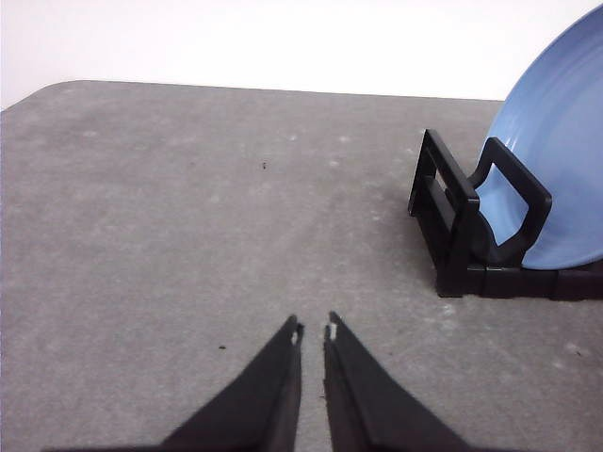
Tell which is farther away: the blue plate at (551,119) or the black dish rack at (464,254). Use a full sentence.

In this photo, of the blue plate at (551,119) and the black dish rack at (464,254), the more distant one is the blue plate.

